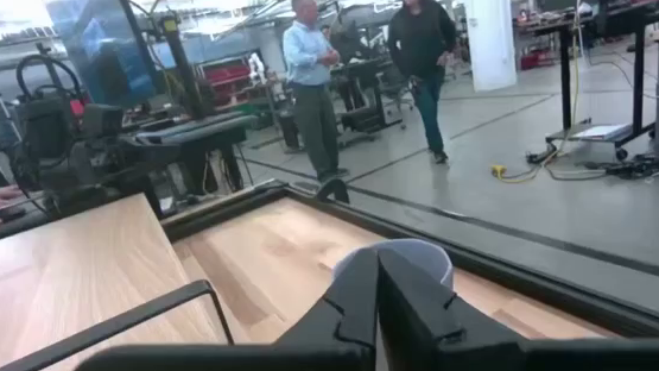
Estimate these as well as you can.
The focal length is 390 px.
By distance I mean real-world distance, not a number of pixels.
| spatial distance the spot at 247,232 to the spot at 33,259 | 0.36 meters |
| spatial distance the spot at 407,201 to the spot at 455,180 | 0.48 meters |
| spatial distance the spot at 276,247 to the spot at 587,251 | 1.85 meters |
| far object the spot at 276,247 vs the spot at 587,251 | the spot at 587,251 |
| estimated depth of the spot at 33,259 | 0.33 meters |
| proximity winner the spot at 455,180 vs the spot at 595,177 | the spot at 595,177 |
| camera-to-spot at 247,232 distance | 0.67 meters |
